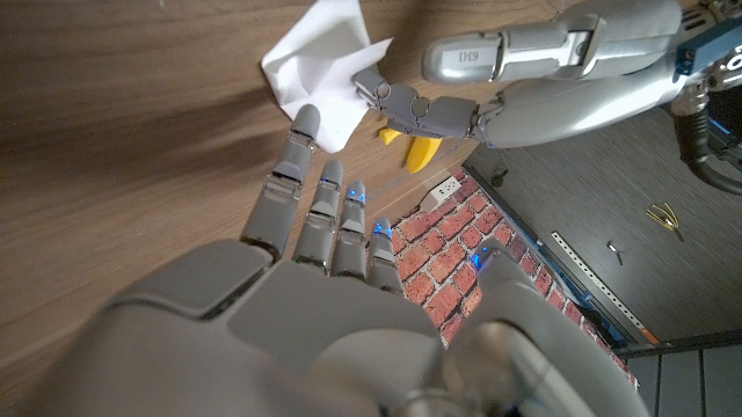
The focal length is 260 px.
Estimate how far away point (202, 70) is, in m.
0.126
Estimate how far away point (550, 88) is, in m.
0.155
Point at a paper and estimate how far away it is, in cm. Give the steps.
Location: (326, 50)
Edge pixels: (289, 116), (367, 35)
Size in pixels = √((367 − 289)² + (116 − 35)²) = 112 px
Actual size ≈ 7.5 cm
Distance = focal length × actual size ÷ size in pixels = 260 × 7.5 ÷ 112 = 17.4 cm
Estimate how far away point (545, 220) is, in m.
1.781
